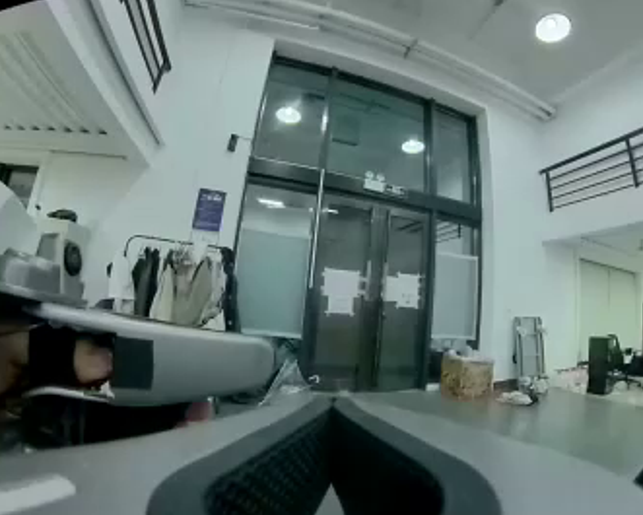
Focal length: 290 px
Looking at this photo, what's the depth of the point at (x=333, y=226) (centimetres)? 365.9
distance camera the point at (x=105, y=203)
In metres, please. 2.797
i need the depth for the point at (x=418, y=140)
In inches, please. 167.0
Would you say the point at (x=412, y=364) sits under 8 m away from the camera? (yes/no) yes
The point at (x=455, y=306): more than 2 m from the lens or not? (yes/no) yes
